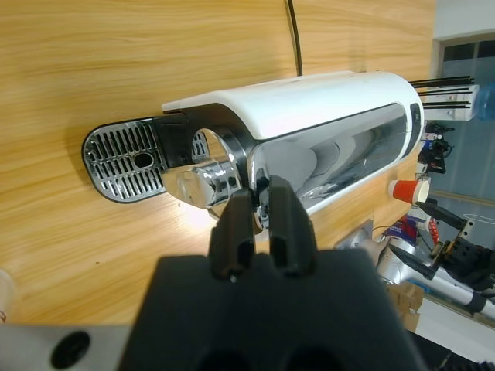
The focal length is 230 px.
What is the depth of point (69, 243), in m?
0.252
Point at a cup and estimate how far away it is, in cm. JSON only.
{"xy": [407, 191], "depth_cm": 68.3}
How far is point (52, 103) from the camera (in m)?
0.212
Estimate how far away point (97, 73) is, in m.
0.227
